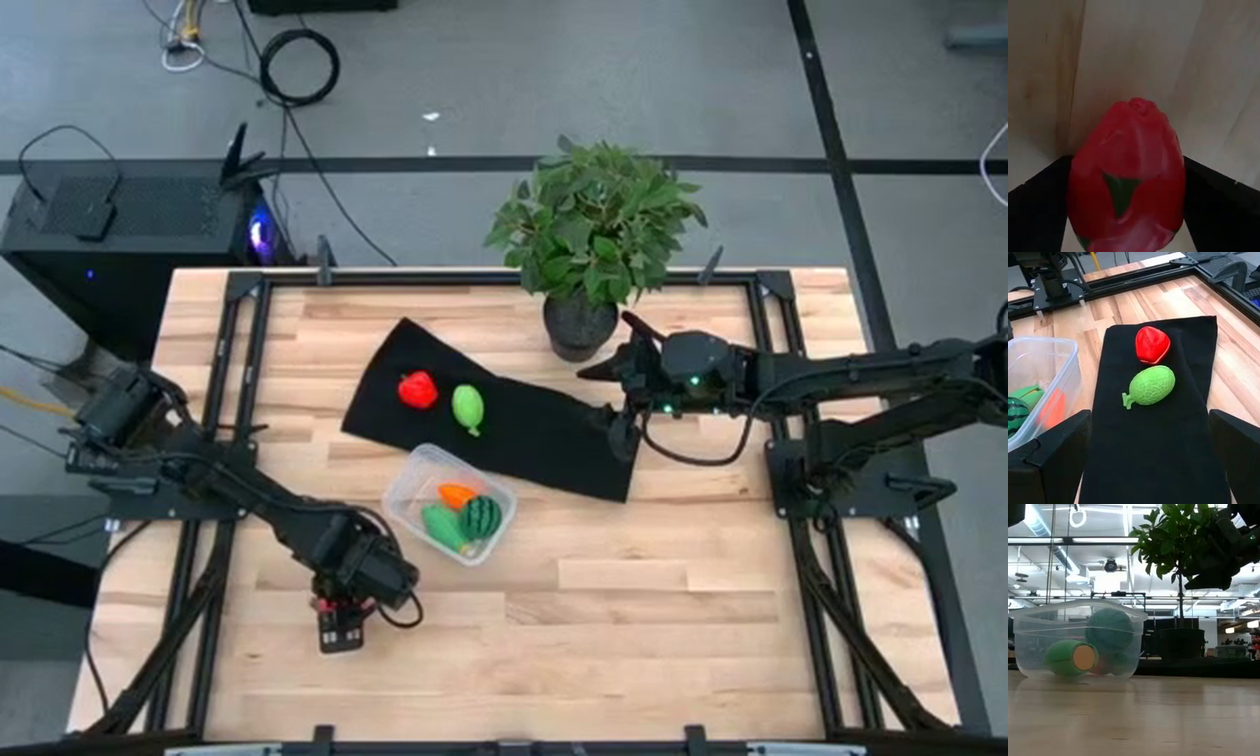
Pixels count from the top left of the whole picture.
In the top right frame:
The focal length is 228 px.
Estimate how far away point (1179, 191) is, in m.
0.078
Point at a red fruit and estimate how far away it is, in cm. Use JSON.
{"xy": [1126, 174], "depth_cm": 7.1}
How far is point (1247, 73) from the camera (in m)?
0.106
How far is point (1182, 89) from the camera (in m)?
0.101
